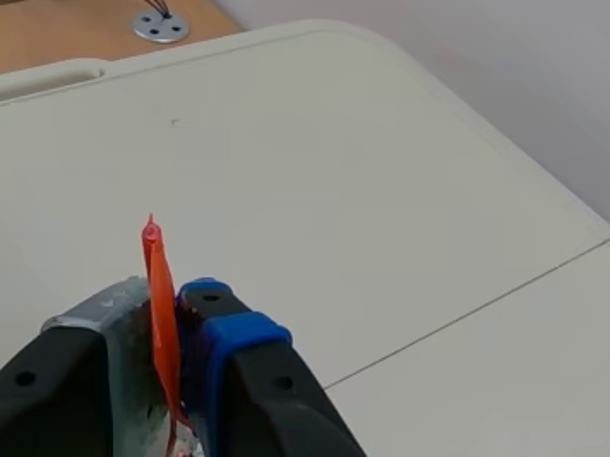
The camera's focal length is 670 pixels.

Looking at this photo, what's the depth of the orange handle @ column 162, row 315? Maybe 4.4 in.
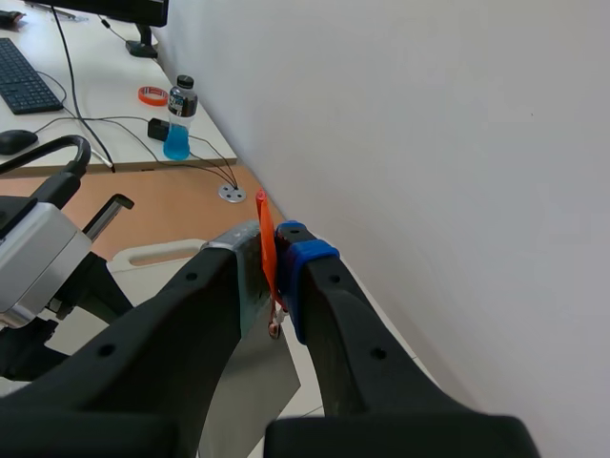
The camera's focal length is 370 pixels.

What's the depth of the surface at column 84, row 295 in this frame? It's roughly 9.4 in from the lens.
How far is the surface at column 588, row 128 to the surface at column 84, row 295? Roughly 21.9 in in a straight line.
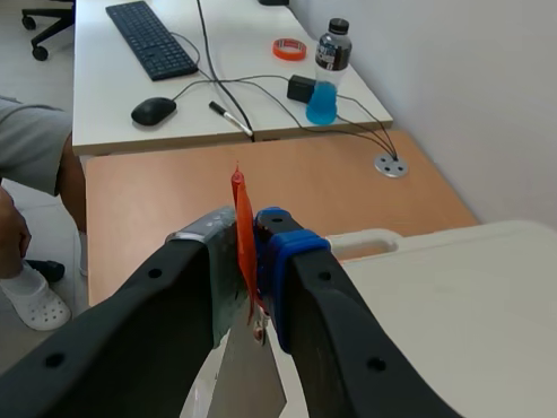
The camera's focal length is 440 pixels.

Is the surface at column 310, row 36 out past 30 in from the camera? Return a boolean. true
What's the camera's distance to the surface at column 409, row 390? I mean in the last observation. It's about 2.4 in away.
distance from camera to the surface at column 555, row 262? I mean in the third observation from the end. The depth is 15.8 in.
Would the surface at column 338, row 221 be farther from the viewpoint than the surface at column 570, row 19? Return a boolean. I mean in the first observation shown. false
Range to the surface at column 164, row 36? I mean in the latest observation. Around 43.9 in.
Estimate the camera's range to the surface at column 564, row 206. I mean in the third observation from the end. Roughly 17.3 in from the viewpoint.
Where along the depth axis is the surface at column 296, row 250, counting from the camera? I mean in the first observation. Depth: 14.5 in.
